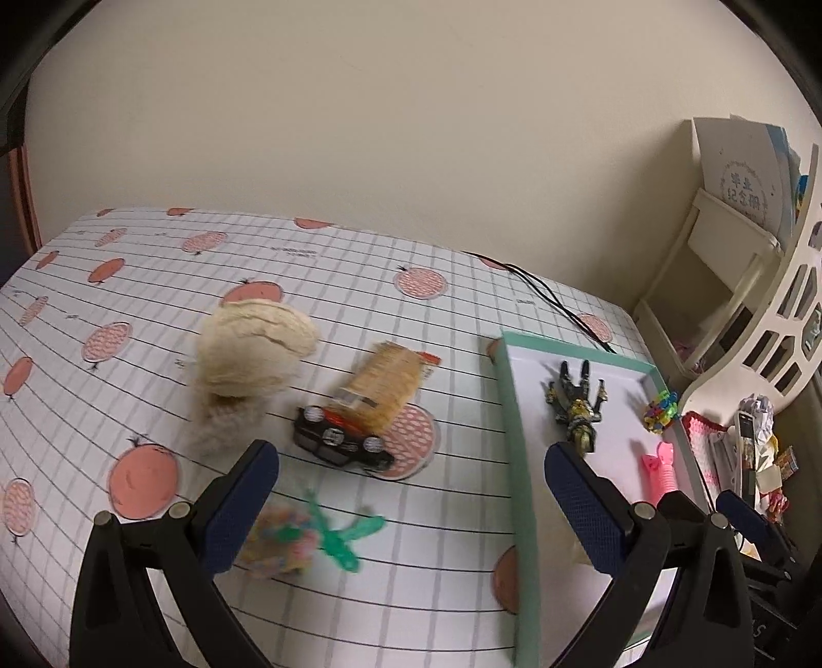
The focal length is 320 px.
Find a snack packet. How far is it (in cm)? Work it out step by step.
Position in the image: (389, 379)
Endpoints: (363, 366), (407, 401)
Size in the image = √((407 − 363)² + (401 − 366)²) = 56 px
Actual size ≈ 4.3 cm
Distance from the camera = focal length × actual size / size in the image = 320 × 4.3 / 56 = 24.6 cm
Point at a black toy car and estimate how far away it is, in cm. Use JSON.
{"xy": [329, 437], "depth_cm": 18.7}
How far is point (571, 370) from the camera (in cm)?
31.3
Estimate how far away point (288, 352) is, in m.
0.203
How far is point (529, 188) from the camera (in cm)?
43.4
